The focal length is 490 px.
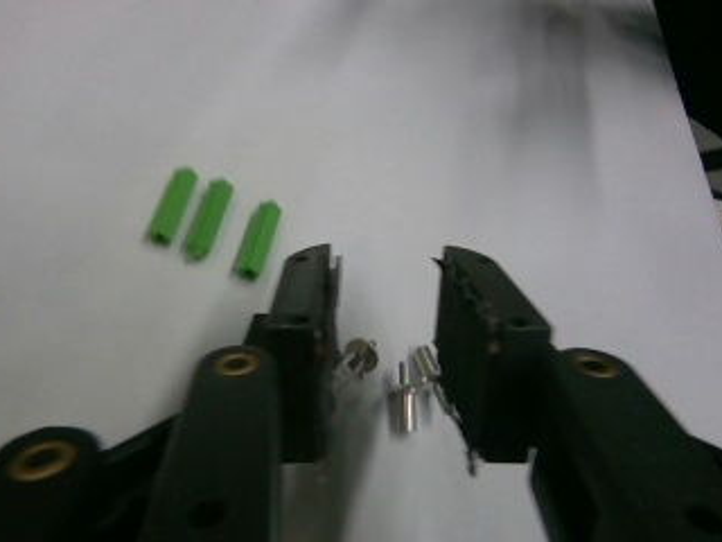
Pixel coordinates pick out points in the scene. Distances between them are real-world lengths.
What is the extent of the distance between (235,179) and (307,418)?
91 mm

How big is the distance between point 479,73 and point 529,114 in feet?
0.095

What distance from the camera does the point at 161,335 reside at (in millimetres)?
114

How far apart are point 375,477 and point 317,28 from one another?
0.575 ft

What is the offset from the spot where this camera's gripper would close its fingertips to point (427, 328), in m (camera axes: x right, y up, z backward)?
(0.013, -0.010, -0.026)

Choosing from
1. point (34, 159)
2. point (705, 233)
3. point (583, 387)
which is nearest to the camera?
point (583, 387)

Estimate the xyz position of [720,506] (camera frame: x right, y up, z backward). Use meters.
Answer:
(0.035, -0.023, -0.049)

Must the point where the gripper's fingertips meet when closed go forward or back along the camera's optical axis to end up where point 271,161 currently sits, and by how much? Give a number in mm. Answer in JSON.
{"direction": "forward", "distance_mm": 42}

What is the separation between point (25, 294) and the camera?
10.8 centimetres

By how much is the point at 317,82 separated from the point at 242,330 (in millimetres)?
107

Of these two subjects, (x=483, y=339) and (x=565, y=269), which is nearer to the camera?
(x=483, y=339)

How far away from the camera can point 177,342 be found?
11.4 cm

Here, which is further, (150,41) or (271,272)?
(150,41)

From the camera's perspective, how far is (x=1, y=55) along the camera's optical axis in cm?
14.3

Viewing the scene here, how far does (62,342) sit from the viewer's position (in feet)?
0.347

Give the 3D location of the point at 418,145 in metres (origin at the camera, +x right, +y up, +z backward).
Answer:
(0.021, 0.046, -0.181)

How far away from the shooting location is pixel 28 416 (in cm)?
9.6

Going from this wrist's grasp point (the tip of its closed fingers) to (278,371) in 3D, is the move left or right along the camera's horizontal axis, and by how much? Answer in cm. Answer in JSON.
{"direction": "left", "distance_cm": 1.8}

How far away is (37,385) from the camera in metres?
0.100

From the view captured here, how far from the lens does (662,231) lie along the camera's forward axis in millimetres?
199

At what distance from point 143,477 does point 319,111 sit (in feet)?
0.462

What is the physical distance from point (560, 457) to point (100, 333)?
9.7 centimetres

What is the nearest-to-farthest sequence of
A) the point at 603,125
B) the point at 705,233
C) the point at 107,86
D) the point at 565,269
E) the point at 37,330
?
the point at 37,330 → the point at 107,86 → the point at 565,269 → the point at 705,233 → the point at 603,125

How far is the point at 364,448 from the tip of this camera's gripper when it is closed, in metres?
0.035

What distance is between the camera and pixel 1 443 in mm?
92

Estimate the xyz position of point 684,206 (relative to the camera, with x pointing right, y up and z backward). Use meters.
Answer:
(0.138, 0.027, -0.213)

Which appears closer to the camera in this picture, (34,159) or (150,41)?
(34,159)
